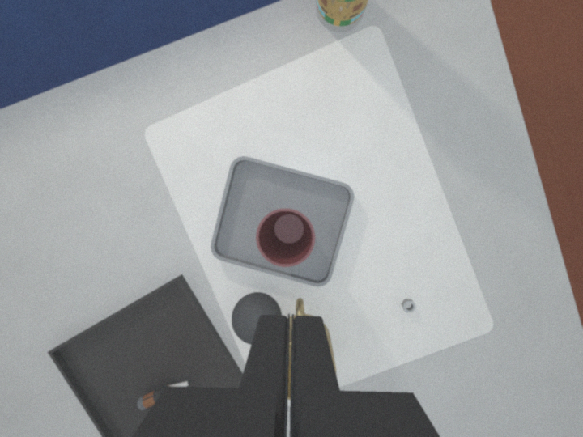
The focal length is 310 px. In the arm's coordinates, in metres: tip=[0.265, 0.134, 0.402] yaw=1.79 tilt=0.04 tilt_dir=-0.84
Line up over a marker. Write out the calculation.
Marker: pixel (152, 396)
Spot straight below the gripper: (300, 231)
Gap right in the image ~ -0.207 m
Gap up in the image ~ -0.242 m
Image right, in the arm's axes = (cos(yaw), sin(yaw)) = (cos(1.79), sin(1.79)) = (-0.217, 0.976)
Image up, in the arm's axes = (-sin(yaw), cos(yaw)) = (-0.976, -0.217)
Move = gap right * image right + gap up * image up = -0.207 * (-0.217, 0.976) + (-0.242) * (-0.976, -0.217) = (0.281, -0.150) m
Target = tip + move = (0.265, 0.134) + (0.281, -0.150) = (0.546, -0.016) m
Length of the move = sqrt(0.281**2 + (-0.150)**2) = 0.319 m
Lined up before the move (within 0.02 m)? 0.319 >= 0.02, so no
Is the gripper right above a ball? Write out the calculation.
Ball: pixel (251, 314)
Spot straight below the gripper: (300, 231)
Gap right in the image ~ -0.058 m
Gap up in the image ~ -0.098 m
Image right, in the arm's axes = (cos(yaw), sin(yaw)) = (cos(1.79), sin(1.79)) = (-0.217, 0.976)
Image up, in the arm's axes = (-sin(yaw), cos(yaw)) = (-0.976, -0.217)
Move = gap right * image right + gap up * image up = -0.058 * (-0.217, 0.976) + (-0.098) * (-0.976, -0.217) = (0.108, -0.035) m
Target = tip + move = (0.265, 0.134) + (0.108, -0.035) = (0.373, 0.099) m
Length of the move = sqrt(0.108**2 + (-0.035)**2) = 0.114 m
Lined up (within 0.02 m)? 0.114 >= 0.02, so no
